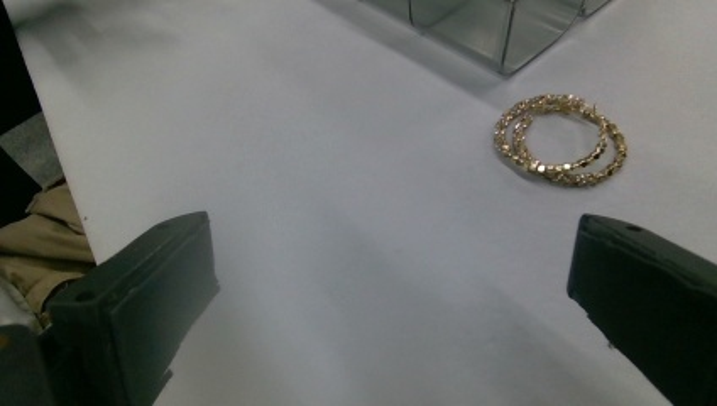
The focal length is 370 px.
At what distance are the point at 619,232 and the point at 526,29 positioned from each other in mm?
156

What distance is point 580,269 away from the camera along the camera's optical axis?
8.6cm

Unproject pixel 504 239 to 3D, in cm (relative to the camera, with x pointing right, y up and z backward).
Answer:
(5.6, -1.4, -13.9)

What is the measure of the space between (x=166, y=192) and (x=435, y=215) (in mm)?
132

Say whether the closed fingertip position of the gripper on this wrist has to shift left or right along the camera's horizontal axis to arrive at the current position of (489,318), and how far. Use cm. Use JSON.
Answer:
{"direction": "right", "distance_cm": 3.6}

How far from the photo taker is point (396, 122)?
0.585 ft

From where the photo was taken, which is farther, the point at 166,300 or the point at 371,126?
the point at 371,126

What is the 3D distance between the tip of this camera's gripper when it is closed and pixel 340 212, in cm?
4.9

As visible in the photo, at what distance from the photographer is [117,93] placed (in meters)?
0.235

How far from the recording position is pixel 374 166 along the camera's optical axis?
0.167 meters

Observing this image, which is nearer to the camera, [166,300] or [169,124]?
[166,300]

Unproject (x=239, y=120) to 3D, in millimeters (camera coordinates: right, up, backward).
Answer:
(-65, 44, -200)

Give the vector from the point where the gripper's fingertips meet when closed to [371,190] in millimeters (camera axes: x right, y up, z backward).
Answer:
(-3, 12, -49)

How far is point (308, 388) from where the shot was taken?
12.5 cm

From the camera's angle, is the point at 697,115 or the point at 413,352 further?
the point at 697,115

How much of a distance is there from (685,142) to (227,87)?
0.225 metres

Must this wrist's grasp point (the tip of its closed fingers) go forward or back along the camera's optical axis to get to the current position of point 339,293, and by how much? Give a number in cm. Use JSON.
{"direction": "forward", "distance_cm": 2.8}

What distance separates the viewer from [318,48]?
0.221 metres

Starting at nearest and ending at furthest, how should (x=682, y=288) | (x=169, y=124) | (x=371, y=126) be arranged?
(x=682, y=288) → (x=371, y=126) → (x=169, y=124)

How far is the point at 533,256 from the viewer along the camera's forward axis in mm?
133

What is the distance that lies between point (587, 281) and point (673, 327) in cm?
2.0

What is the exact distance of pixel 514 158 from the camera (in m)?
0.153

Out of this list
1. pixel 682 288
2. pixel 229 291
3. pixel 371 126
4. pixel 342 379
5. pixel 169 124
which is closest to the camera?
pixel 682 288

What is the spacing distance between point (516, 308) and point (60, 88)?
1.014 feet

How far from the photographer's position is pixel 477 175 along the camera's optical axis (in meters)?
0.155

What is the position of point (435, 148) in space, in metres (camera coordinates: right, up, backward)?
(0.035, 0.025, -0.167)

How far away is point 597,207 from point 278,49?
19.2 cm
